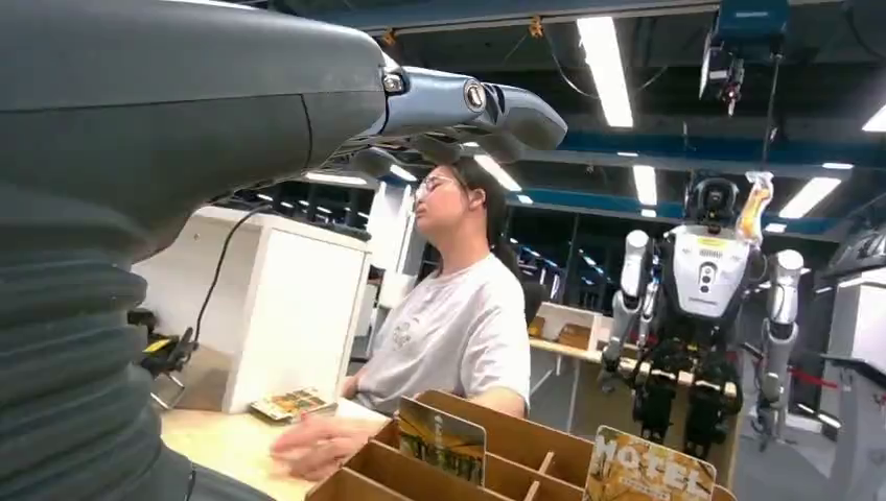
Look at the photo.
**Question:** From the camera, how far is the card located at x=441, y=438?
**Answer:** ~24.9 cm

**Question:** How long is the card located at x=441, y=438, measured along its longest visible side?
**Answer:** ~5.4 cm

